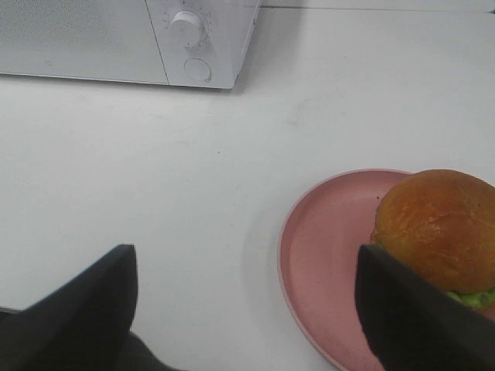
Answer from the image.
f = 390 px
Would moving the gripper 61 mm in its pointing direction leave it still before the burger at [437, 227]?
yes
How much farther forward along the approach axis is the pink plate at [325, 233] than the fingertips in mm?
239
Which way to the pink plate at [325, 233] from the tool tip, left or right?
right
